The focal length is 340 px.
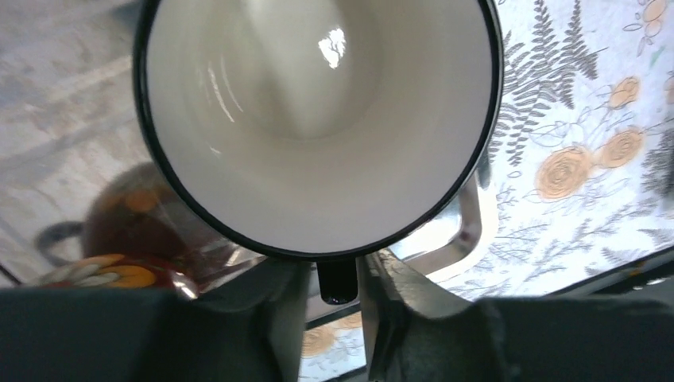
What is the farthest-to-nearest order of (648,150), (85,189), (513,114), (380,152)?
(648,150)
(513,114)
(85,189)
(380,152)

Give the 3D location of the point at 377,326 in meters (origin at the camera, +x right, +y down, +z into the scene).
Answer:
(0.009, 0.032, 0.082)

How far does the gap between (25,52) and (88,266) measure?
97 mm

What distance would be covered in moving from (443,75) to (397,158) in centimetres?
3.0

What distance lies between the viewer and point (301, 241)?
10.5 cm

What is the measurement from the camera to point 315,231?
0.352ft

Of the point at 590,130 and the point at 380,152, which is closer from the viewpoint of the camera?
the point at 380,152

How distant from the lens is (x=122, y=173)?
0.18m

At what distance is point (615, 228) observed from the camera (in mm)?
259

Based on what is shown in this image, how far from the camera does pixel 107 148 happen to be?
0.560ft

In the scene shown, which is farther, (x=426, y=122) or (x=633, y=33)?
(x=633, y=33)

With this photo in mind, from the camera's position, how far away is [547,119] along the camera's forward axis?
0.671ft

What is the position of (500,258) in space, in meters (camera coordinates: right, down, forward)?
(0.121, 0.047, 0.254)

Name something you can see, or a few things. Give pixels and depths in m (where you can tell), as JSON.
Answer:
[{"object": "flowered tablecloth", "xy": [572, 119], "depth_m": 0.207}, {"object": "white mug", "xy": [318, 119]}]

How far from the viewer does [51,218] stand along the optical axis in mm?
183

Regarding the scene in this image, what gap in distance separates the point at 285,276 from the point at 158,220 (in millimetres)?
137

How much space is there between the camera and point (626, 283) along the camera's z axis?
294mm
